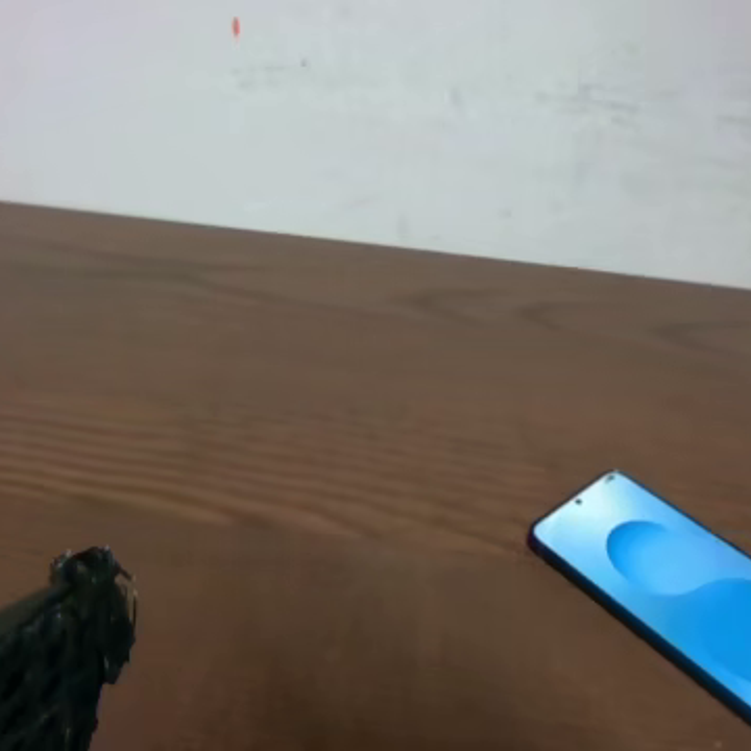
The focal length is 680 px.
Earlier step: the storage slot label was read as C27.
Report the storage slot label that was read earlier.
C27
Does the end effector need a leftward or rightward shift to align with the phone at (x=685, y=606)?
Should be right.
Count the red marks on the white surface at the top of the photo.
One red mark
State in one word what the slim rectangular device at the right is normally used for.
Communication
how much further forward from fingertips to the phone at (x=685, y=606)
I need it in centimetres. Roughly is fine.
I'd say 15 centimetres.
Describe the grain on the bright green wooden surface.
The wooden surface is brown, not green; its grain is wavy.
